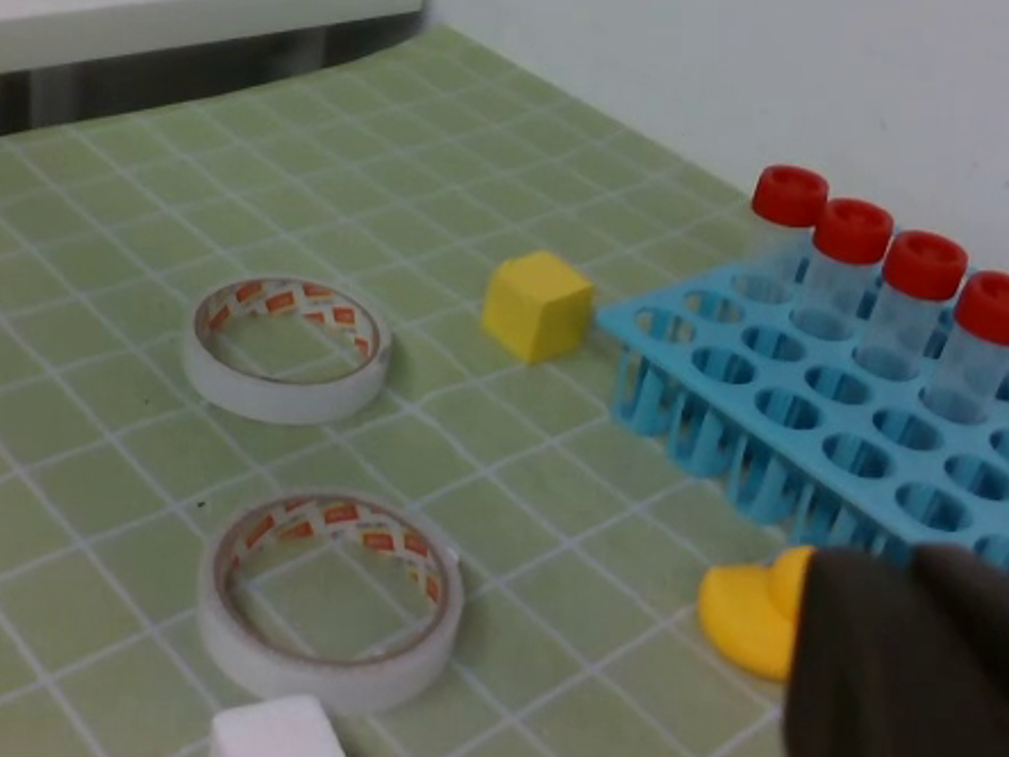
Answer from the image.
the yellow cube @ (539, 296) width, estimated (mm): 53
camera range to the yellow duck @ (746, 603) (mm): 500
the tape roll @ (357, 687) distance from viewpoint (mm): 460
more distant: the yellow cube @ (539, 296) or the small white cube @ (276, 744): yellow cube
